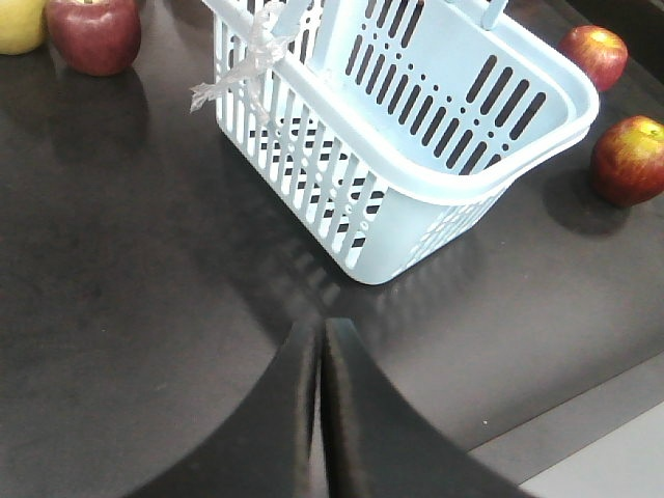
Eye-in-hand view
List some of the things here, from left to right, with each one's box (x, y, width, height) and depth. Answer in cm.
red apple: [46, 0, 95, 76]; 44.0 cm
light blue plastic basket: [204, 0, 395, 284]; 50.3 cm
red apple: [558, 25, 71, 66]; 57.8 cm
red apple: [590, 115, 74, 91]; 48.2 cm

